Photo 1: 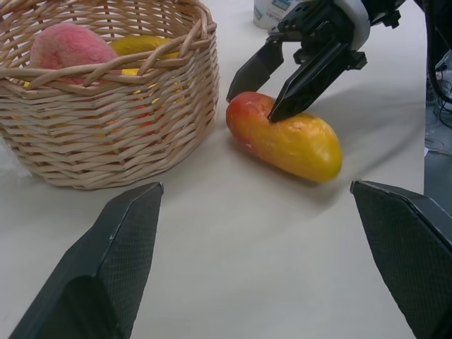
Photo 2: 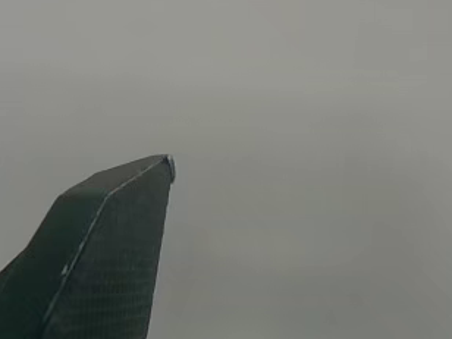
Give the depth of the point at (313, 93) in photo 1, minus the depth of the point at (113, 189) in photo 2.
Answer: 0.142 m
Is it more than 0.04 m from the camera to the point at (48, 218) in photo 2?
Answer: Yes
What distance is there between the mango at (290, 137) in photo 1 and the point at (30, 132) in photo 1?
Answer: 0.191 m
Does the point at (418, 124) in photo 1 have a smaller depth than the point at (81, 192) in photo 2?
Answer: No
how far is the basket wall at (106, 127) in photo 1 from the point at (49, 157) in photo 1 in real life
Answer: 0.064 m
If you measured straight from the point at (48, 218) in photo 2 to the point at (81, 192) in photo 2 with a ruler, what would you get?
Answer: 0.006 m
